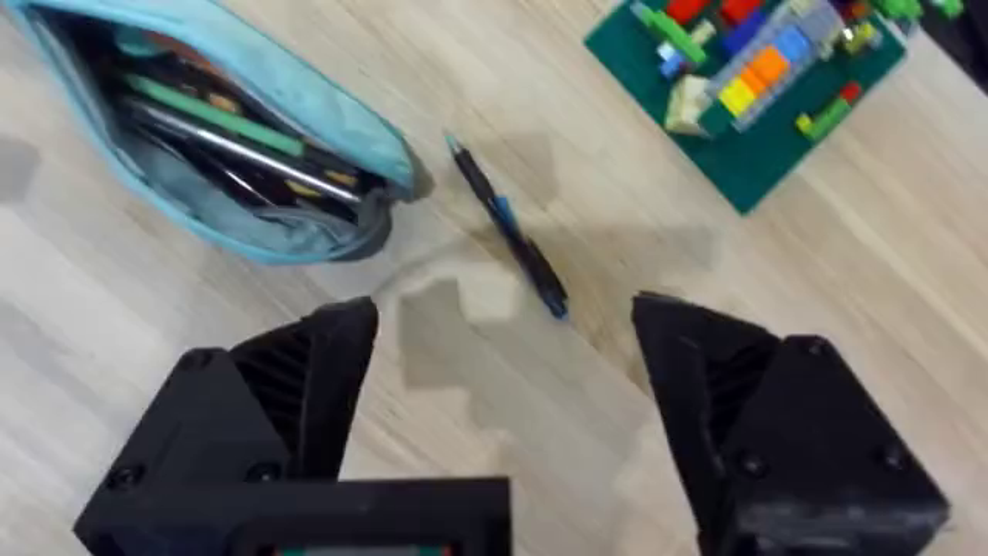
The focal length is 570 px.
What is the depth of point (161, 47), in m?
0.33
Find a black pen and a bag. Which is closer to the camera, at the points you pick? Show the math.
Black pen: at (527, 252), depth ≈ 37.3 cm
Bag: at (280, 237), depth ≈ 30.1 cm
Depths: 30.1 < 37.3
Answer: bag
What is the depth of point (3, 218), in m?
0.36
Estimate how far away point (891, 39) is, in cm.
38.5
